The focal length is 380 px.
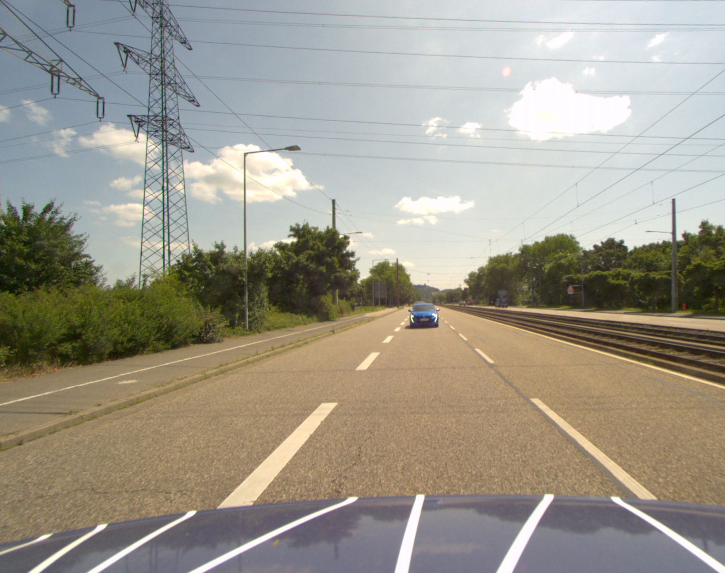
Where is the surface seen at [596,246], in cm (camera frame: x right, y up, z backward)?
(4232, 722, -6321)

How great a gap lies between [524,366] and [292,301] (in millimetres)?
20501

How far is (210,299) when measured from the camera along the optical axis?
18.5 m

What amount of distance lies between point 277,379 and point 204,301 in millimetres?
11629

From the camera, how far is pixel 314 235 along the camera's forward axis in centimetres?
3128

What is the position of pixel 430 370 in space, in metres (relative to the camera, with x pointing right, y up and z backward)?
(1.66, -2.02, -8.88)

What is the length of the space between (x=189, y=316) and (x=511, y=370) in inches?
428

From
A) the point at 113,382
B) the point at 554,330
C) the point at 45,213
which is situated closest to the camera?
the point at 113,382

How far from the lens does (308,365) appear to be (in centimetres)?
1094

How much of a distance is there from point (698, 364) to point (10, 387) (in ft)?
49.5

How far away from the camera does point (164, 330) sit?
1273 centimetres

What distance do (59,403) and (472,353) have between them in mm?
9244

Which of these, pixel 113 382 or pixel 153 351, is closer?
pixel 113 382

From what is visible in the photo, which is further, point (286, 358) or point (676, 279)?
point (676, 279)

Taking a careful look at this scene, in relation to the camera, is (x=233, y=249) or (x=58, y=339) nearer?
(x=58, y=339)

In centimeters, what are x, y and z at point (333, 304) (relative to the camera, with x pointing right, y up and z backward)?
(-230, -167, -3472)

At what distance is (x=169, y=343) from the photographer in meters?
13.1

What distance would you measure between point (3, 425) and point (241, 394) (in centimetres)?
312

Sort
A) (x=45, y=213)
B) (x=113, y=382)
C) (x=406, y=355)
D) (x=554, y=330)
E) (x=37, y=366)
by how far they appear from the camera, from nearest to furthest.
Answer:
(x=113, y=382) → (x=37, y=366) → (x=406, y=355) → (x=554, y=330) → (x=45, y=213)

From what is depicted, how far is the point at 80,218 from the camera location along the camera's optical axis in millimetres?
21498

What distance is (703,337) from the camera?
12411 millimetres

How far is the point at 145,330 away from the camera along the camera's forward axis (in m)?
12.1

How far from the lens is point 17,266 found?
19.2m
